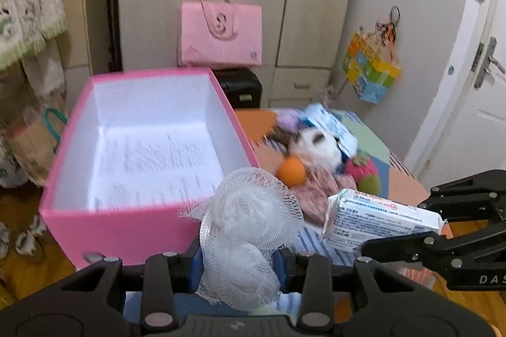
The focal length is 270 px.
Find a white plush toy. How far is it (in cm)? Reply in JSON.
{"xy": [318, 144], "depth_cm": 37.7}
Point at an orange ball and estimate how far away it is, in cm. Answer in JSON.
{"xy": [291, 171], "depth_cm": 37.6}
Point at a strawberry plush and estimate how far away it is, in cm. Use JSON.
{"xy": [363, 171], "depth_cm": 39.4}
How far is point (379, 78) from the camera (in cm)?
87.2
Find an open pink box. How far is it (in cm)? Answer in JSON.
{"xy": [117, 224], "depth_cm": 20.4}
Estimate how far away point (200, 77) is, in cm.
42.2
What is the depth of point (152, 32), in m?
0.921
